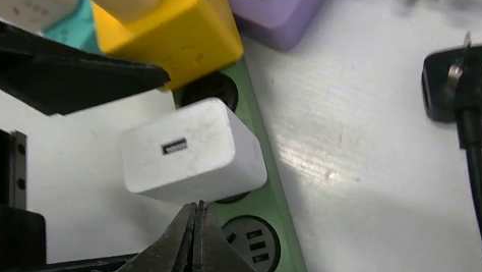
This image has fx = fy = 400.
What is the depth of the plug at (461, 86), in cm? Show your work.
True span: about 4.1 cm
Edge pixels: (445, 122), (481, 44)
Apparent span = sqrt((481 - 445)^2 + (122 - 44)^2) = 86 px
Distance = focal length * true span / apparent span = 400 * 4.1 / 86 = 19.1 cm
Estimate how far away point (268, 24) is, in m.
0.233
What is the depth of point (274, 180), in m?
0.222
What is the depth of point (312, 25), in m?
0.255
